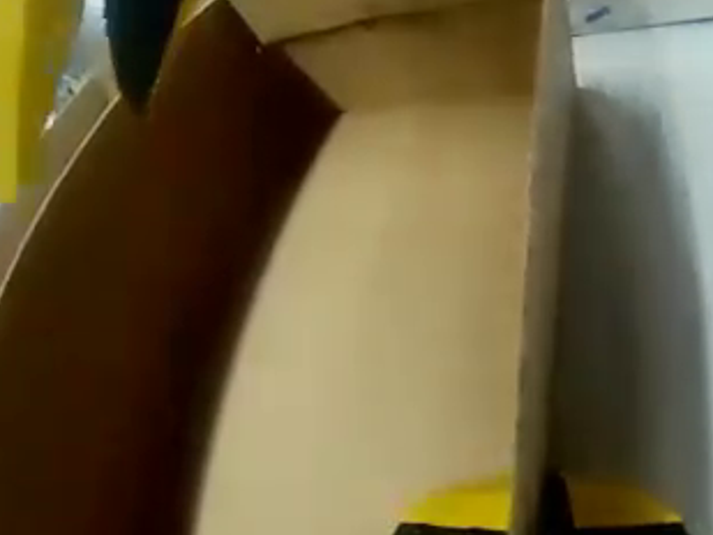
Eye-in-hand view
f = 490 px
The point at column 314, row 266 has a depth from the camera of 20.0cm.
The point at column 379, row 132 has a depth from the camera of 23.5cm.
The point at column 229, row 118 has a depth from the camera of 22.4cm.
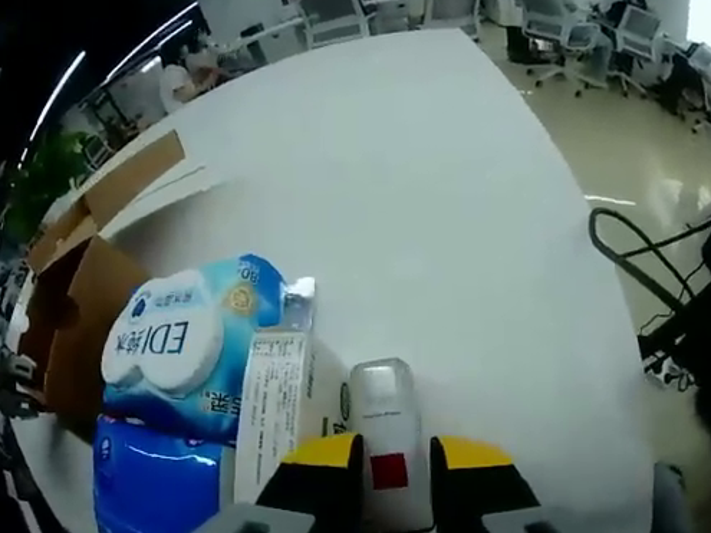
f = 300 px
The point at column 405, row 303 has a depth from the camera of 21.3cm.
The point at column 540, row 477 has a depth from the camera of 12.2cm.
The point at column 427, row 332 has a depth from the camera of 19.7cm.
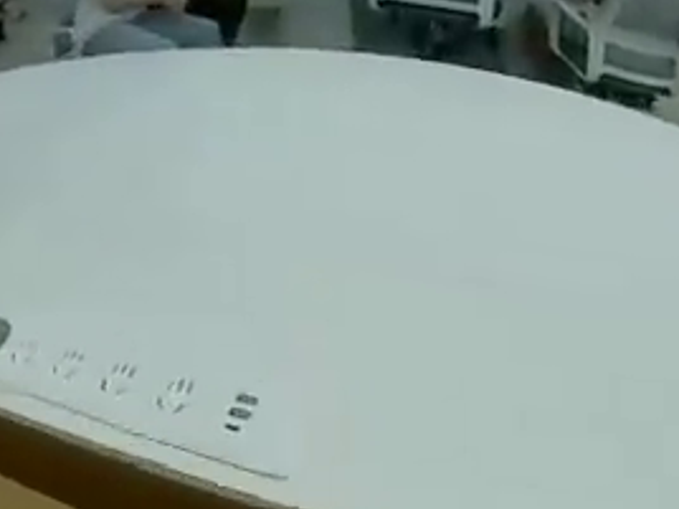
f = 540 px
The point at column 198, row 360 has a depth from the camera of 31.2cm.
The point at column 51, row 454 has a depth from the camera of 18.5cm.
The point at column 193, row 264 has a depth from the camera of 38.1cm.
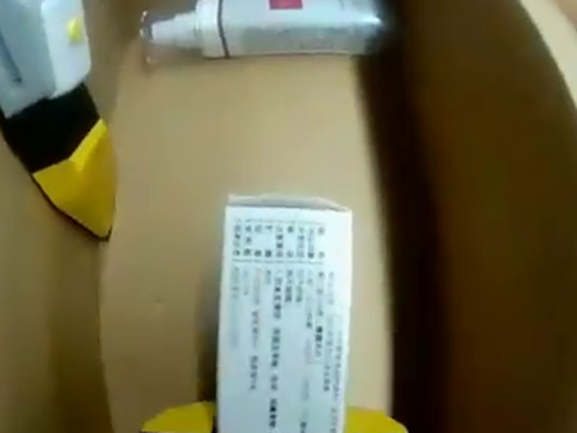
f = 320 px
The point at column 392, row 392 has a depth from the camera of 12.1cm.
The point at column 283, row 354 has a depth from the camera of 6.4cm.
The point at column 452, row 32 has a depth from the camera of 10.4cm.
